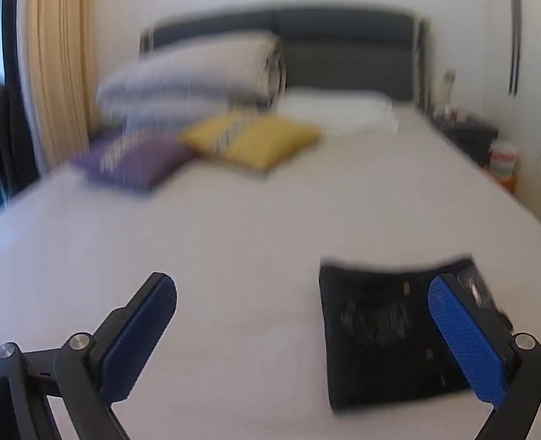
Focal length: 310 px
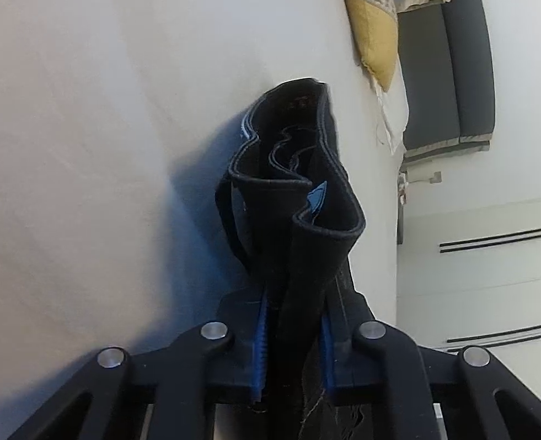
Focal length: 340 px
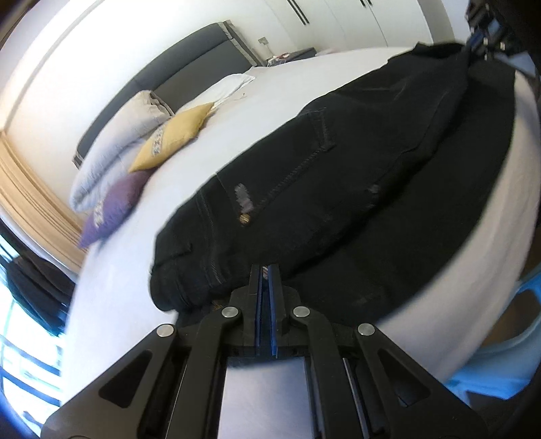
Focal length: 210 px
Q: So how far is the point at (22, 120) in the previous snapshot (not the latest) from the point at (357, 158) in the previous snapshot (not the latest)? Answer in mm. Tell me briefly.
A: roughly 724 mm
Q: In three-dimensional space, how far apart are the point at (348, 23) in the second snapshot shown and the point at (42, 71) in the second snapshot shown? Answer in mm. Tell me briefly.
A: My estimate is 911 mm.
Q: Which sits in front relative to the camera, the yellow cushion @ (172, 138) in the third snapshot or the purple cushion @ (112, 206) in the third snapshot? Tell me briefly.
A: The closer one is the purple cushion.
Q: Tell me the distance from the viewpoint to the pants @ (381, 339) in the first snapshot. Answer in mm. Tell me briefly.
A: That's 409 mm.
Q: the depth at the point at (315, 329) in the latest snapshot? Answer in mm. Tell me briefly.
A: 69 mm.
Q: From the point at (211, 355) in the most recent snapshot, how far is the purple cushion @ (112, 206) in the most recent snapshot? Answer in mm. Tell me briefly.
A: That's roughly 1034 mm.
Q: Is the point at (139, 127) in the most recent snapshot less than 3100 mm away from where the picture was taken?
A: Yes.
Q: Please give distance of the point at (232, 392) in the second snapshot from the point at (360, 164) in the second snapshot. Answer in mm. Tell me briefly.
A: I get 757 mm.
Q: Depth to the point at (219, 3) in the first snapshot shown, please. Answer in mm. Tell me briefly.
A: Around 1667 mm.
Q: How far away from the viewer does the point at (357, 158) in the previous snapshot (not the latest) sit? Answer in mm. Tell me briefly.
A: Maybe 750 mm.
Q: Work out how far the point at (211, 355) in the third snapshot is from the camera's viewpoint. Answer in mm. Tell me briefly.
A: Depth: 56 mm.
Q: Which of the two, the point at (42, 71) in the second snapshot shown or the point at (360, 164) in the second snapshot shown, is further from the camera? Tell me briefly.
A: The more distant is the point at (360, 164) in the second snapshot shown.
